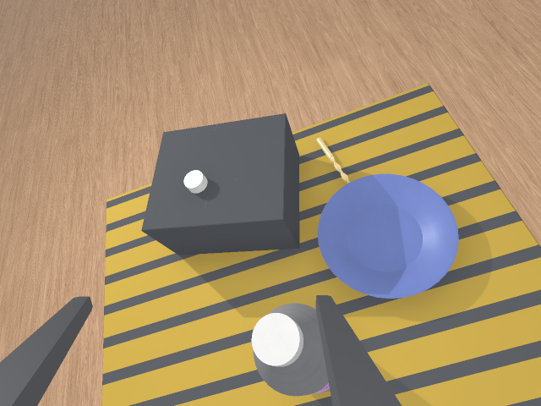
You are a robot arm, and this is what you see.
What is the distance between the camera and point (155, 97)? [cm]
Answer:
212.1
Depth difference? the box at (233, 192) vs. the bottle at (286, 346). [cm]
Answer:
18.0
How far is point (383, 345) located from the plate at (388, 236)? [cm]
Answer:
12.0
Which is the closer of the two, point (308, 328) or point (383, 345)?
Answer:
point (308, 328)
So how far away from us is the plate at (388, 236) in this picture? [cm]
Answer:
40.3
